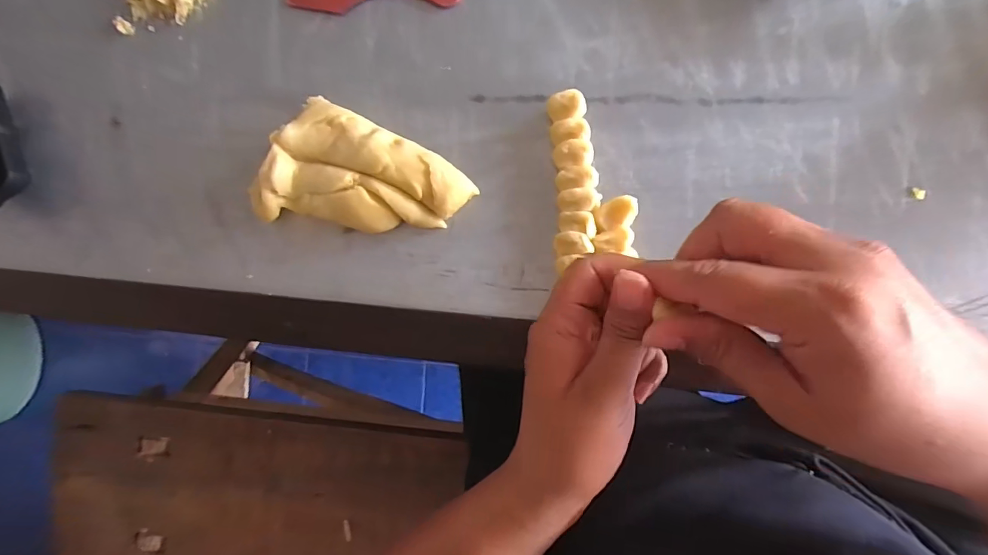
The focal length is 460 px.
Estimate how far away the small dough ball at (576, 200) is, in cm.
30.4
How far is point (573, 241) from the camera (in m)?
0.297
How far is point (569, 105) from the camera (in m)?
0.297
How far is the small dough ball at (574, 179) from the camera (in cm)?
30.4
